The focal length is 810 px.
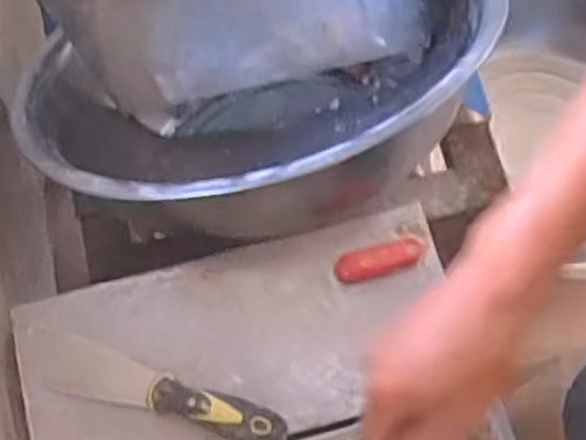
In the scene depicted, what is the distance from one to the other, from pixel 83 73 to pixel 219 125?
0.519 feet

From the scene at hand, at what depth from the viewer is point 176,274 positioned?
678mm

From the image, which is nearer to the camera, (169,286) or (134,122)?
(169,286)

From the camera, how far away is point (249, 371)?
652 mm

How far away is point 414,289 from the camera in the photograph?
0.677m

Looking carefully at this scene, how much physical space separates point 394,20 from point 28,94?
1.190 ft

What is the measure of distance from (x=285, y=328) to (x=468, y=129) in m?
0.400

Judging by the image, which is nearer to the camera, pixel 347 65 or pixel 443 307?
pixel 443 307

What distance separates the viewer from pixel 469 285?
0.435 meters

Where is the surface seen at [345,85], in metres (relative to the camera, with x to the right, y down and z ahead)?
(0.055, -0.142, 0.870)

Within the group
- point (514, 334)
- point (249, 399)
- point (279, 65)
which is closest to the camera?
point (514, 334)

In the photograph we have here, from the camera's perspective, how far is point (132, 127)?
87.3 cm

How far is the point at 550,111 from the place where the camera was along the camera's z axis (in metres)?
1.475

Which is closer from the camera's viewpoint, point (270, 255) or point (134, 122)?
point (270, 255)

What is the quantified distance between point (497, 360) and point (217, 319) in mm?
289

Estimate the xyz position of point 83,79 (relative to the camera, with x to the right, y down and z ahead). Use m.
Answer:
(-0.215, -0.143, 0.829)

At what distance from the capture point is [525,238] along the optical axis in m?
0.424

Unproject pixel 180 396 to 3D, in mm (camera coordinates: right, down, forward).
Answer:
(-88, 137, 626)

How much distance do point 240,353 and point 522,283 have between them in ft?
0.958

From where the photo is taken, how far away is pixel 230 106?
88.2 cm

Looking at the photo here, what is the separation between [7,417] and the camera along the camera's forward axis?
0.662 metres

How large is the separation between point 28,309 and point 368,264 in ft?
0.929

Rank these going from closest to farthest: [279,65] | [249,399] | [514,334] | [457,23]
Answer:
1. [514,334]
2. [249,399]
3. [457,23]
4. [279,65]
